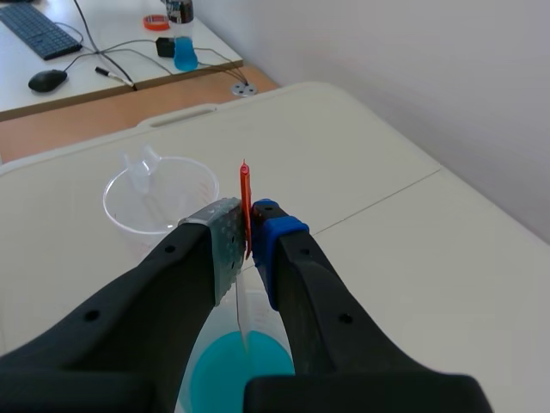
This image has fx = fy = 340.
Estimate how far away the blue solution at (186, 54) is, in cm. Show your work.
True size ~ 9.1 cm
Edges: (186, 37), (186, 70)
Apparent size = 70 - 37 = 33 px
Distance = focal length * true size / apparent size = 340 * 9.1 / 33 = 93.8 cm
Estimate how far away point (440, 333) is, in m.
0.323
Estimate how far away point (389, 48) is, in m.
0.649
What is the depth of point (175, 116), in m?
0.506
